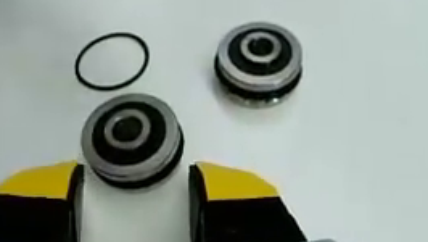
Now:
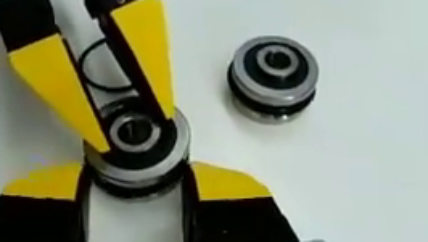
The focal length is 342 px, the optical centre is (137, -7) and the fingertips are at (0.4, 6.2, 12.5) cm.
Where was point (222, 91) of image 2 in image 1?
[210, 80]
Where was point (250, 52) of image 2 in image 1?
[234, 41]
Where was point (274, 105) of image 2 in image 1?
[261, 91]
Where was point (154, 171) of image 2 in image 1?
[146, 165]
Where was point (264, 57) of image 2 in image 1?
[248, 45]
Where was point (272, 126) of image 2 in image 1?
[261, 111]
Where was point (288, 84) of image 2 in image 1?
[273, 69]
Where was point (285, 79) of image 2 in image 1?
[269, 65]
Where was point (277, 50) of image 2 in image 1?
[260, 37]
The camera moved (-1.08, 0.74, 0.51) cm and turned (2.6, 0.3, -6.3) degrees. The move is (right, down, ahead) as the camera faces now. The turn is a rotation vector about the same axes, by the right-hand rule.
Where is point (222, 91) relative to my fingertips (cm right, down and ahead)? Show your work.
Same point in image 1: (210, 80)
Lens distortion: too large to triangulate
Estimated depth: about 16.0 cm
Right of the camera: about 4.2 cm
Down from the camera: about 4.8 cm
From the fingertips = (right, down, depth) - fingertips = (4.2, 4.8, 16.0) - (0.4, 6.2, 12.5) = (3.8, -1.4, 3.5) cm
Would closing now pinch that exact spot? no
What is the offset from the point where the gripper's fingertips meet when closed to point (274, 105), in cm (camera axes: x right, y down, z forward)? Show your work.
Same point in image 1: (261, 91)
Lens distortion: too large to triangulate
Estimated depth: about 13.2 cm
Right of the camera: about 5.9 cm
Down from the camera: about 4.8 cm
From the fingertips = (right, down, depth) - fingertips = (5.9, 4.8, 13.2) - (0.4, 6.2, 12.5) = (5.5, -1.4, 0.7) cm
Would closing now pinch that exact spot? no
